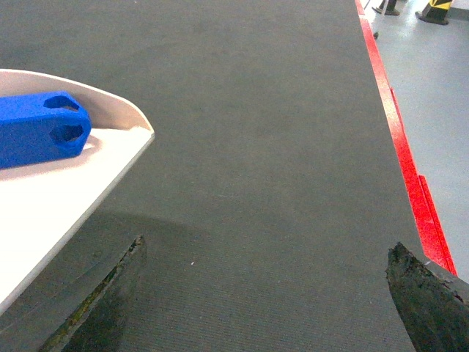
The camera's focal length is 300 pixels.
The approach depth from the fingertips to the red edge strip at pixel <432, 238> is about 227 millimeters.
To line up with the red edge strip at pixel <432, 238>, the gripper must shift right.
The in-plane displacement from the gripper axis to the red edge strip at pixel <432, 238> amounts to 245 millimeters to the right and 193 millimeters down.
